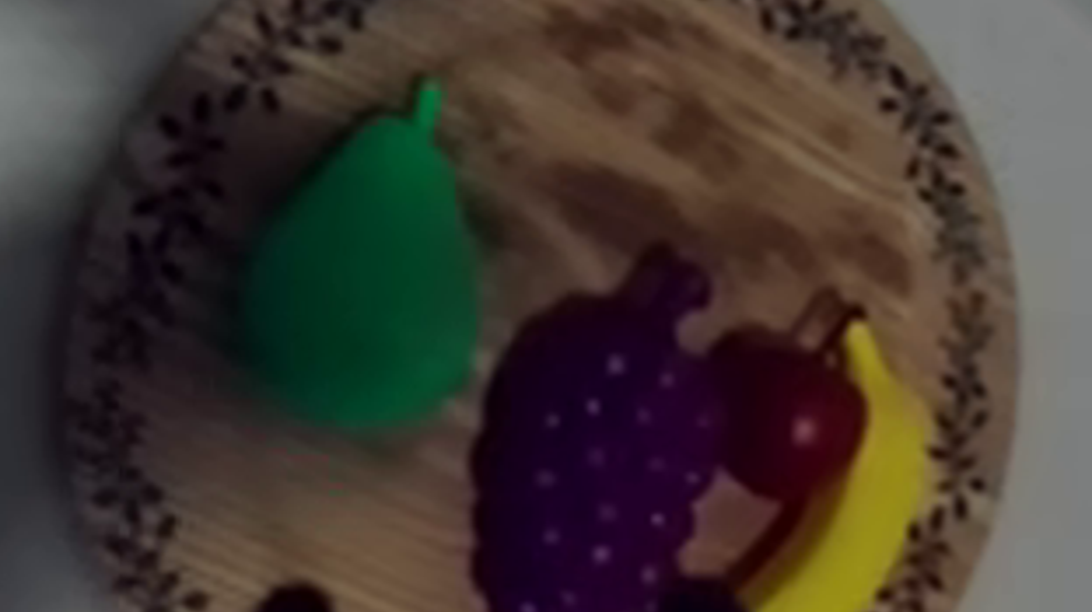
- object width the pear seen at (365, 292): 5.8 cm
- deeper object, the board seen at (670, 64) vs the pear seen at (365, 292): The board
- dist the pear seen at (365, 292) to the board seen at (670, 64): 12.7 cm
